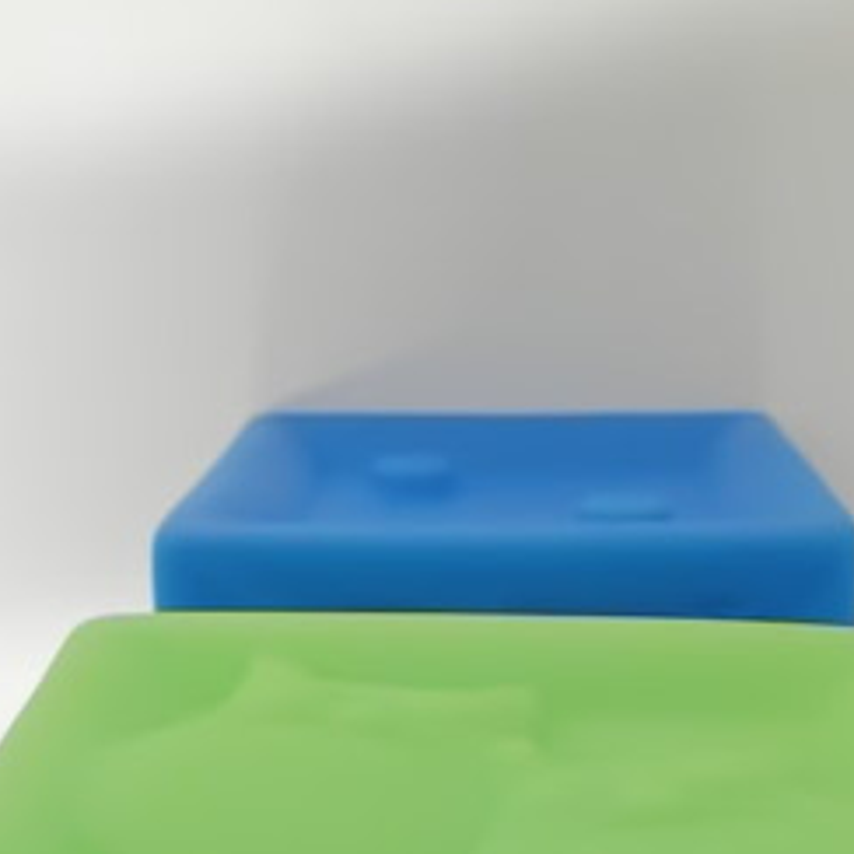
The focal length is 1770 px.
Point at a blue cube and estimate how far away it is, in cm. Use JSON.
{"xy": [649, 512], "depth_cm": 14.3}
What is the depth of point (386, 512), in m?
0.142
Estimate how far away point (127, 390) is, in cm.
18.2
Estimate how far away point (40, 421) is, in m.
0.184
